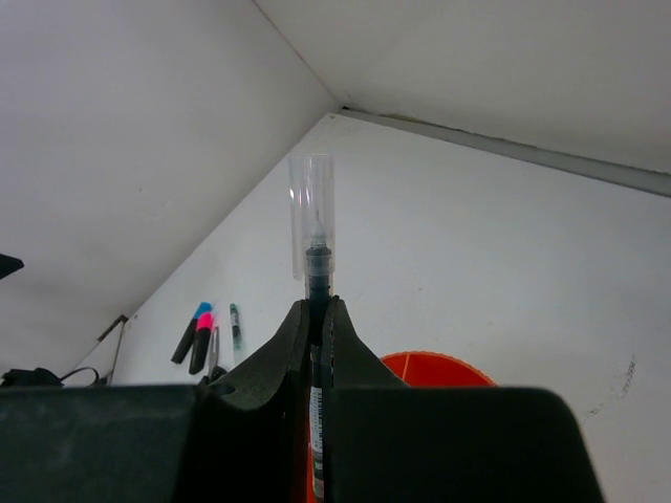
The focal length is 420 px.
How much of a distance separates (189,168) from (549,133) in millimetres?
768

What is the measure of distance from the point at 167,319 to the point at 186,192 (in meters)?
0.306

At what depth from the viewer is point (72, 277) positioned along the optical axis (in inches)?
37.16

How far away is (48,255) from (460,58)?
0.935 metres

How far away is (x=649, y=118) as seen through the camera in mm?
281

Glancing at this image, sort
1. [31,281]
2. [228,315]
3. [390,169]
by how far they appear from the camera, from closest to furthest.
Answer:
[390,169]
[228,315]
[31,281]

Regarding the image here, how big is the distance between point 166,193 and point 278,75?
0.366 meters

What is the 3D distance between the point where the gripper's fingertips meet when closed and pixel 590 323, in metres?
0.210

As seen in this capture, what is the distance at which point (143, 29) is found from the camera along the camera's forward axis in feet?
2.669

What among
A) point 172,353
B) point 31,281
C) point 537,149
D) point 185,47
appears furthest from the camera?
point 31,281

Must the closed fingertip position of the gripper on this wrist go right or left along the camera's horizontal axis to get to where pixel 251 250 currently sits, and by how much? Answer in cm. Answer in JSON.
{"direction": "left", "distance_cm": 14.7}

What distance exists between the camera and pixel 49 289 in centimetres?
93.9

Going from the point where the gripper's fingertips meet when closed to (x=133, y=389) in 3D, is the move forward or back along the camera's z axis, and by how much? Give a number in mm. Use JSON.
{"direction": "back", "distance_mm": 115}

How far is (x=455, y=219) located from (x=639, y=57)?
203 millimetres

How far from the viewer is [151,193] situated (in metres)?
0.928

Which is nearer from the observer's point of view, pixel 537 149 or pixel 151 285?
pixel 537 149

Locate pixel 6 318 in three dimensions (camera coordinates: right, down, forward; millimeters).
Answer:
(-753, 145, 932)

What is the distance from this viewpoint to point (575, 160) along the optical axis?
0.375 m

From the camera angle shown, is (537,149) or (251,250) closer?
(537,149)

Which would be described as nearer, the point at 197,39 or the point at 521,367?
the point at 521,367

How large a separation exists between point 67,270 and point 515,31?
0.997 metres

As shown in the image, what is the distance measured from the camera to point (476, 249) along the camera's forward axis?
0.377 meters

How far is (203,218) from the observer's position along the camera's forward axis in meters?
0.984

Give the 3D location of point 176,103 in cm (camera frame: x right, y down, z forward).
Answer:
(-34.4, -32.3, 88.0)

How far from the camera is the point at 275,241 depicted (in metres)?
0.690

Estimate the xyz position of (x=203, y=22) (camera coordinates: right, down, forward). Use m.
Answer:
(-0.274, -0.476, 0.842)

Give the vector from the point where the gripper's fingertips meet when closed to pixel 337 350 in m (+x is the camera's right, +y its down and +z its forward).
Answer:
(0.005, 0.003, -0.054)
